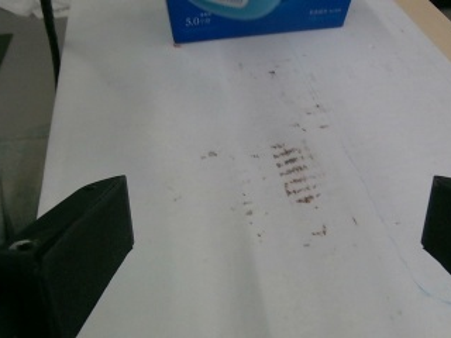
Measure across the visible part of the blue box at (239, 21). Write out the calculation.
Actual span ≈ 24.0 cm
Edges: (171, 21), (343, 21)
Span in pixels = 343 - 171 = 172 px
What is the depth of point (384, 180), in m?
0.300
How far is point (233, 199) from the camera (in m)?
0.284
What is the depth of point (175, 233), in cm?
26.4
